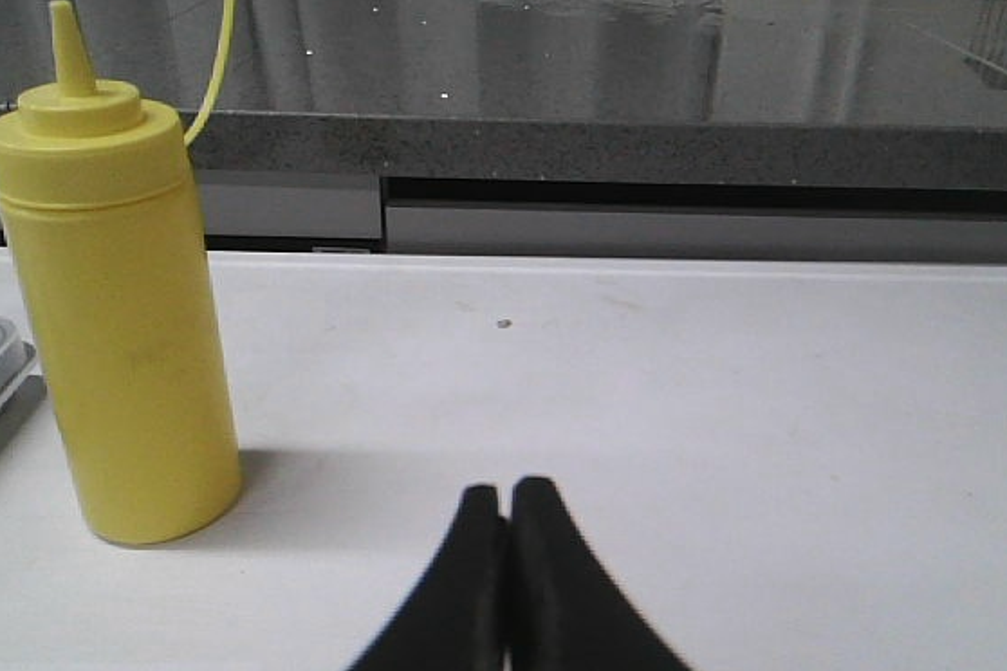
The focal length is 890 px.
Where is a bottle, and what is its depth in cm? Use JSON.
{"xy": [98, 197], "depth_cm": 29.2}
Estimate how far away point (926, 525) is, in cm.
36.7
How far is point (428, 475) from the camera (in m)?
0.394
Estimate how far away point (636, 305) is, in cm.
53.4
